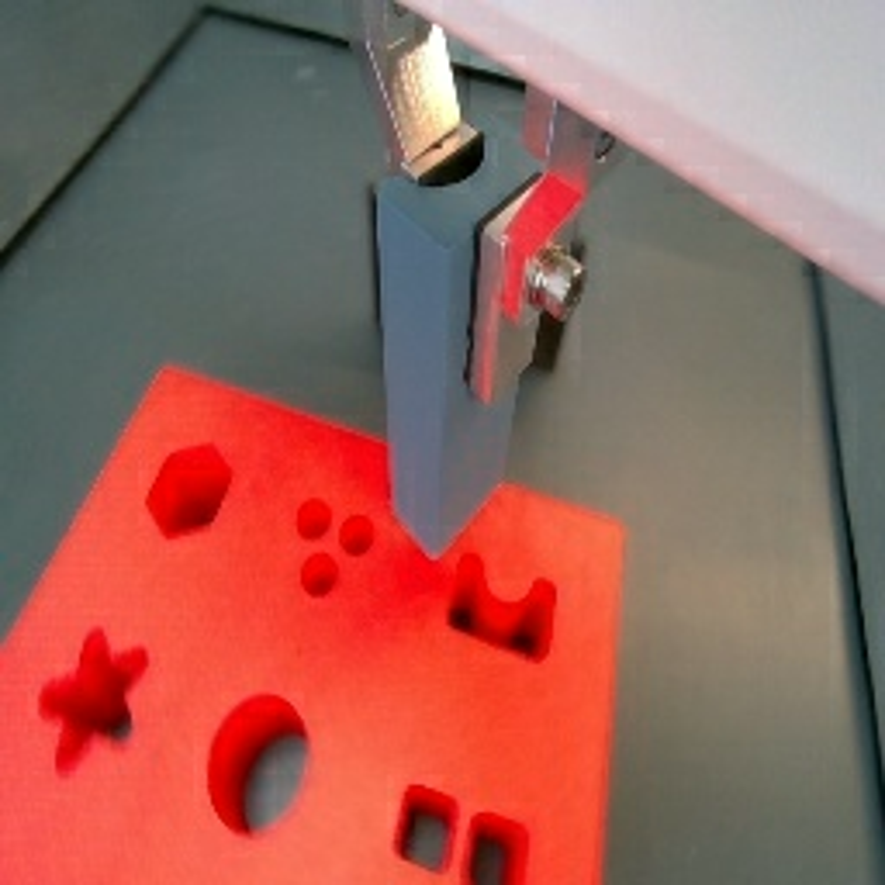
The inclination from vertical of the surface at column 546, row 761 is 90 deg.
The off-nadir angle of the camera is 34 deg.
